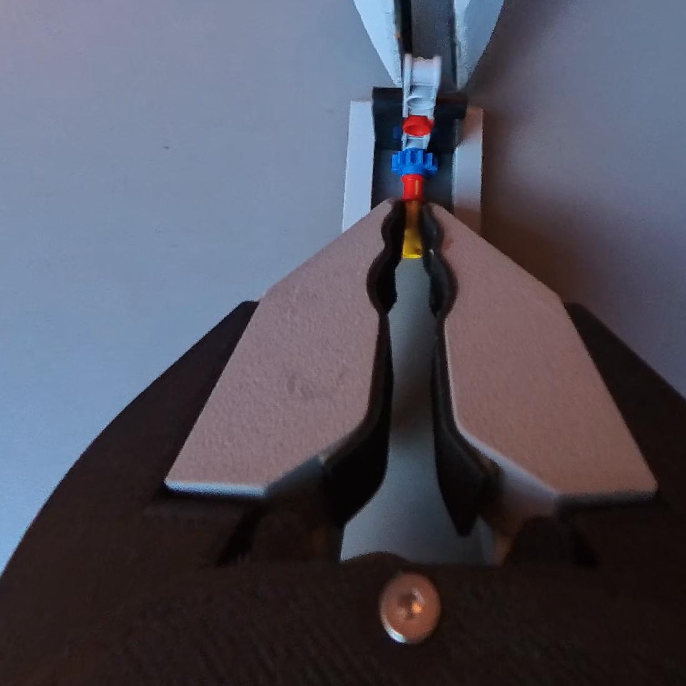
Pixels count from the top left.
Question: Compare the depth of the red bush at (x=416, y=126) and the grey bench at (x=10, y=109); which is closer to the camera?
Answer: The red bush sits closer.

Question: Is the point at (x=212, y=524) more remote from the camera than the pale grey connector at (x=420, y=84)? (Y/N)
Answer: N

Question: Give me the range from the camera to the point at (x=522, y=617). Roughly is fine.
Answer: Depth: 0.05m.

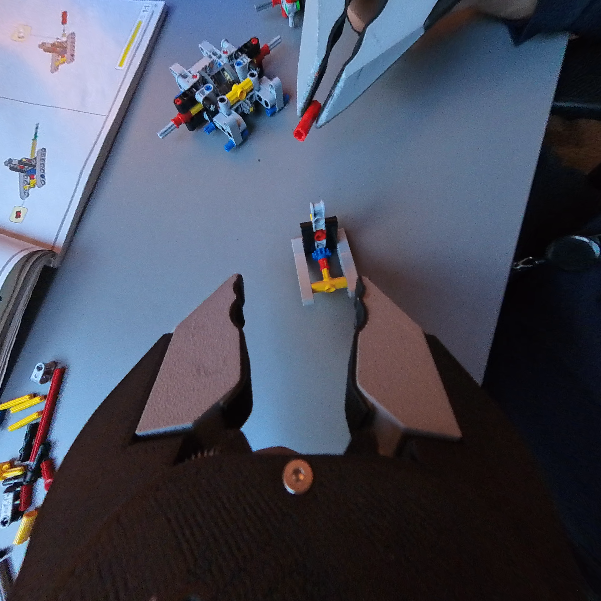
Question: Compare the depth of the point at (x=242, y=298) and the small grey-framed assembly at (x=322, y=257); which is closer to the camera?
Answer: The point at (x=242, y=298) sits closer.

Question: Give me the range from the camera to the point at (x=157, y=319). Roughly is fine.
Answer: Depth: 0.19m.

